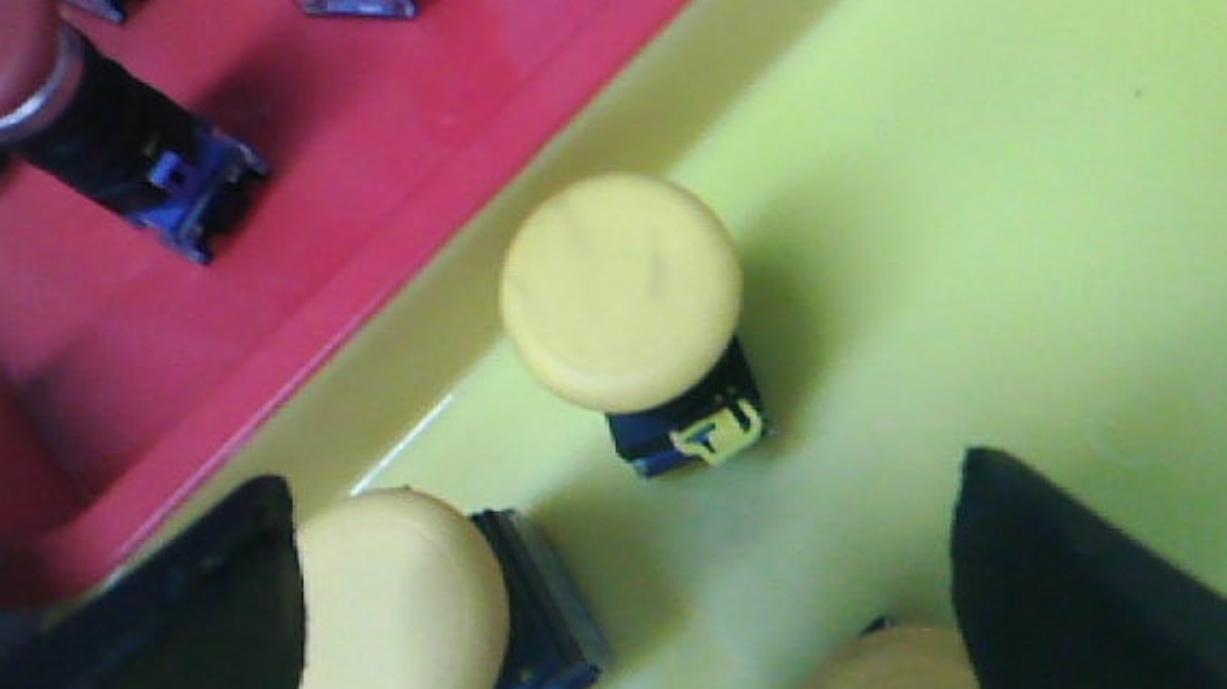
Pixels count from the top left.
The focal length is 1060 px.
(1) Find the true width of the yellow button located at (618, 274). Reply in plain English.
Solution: Roughly 3.8cm.
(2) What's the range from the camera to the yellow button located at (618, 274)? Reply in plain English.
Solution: 16.7cm from the camera.
